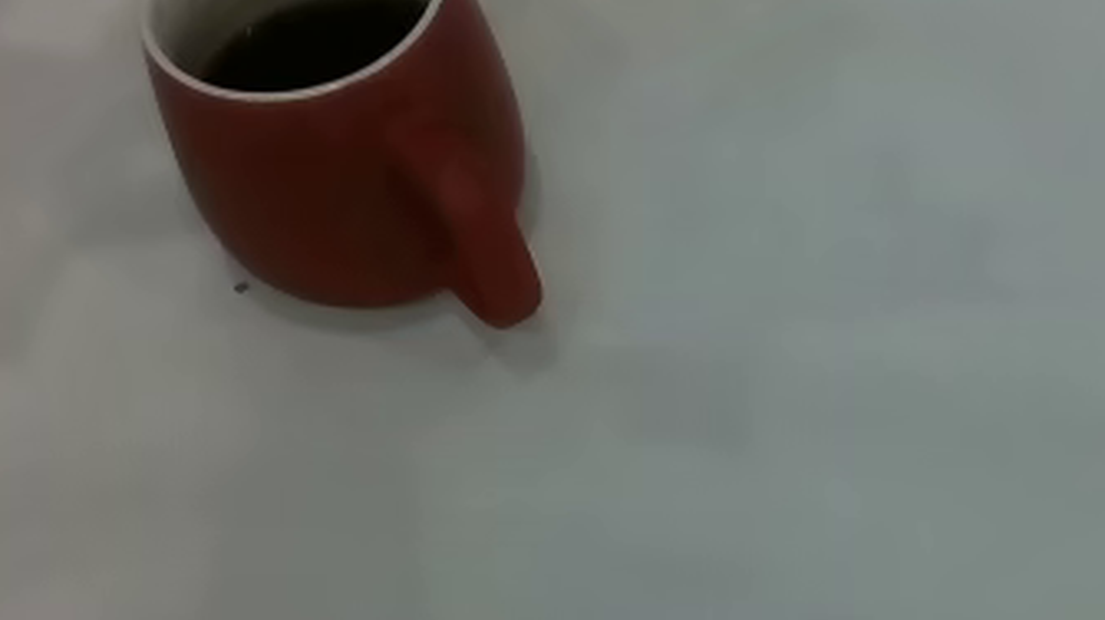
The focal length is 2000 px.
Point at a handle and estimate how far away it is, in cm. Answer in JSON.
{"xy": [499, 278], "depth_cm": 55.5}
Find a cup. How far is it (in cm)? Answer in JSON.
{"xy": [361, 189], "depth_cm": 54.3}
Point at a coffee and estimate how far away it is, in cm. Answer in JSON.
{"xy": [315, 41], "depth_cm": 57.3}
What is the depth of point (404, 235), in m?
0.560
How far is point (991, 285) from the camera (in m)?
0.593
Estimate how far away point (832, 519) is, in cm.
55.4
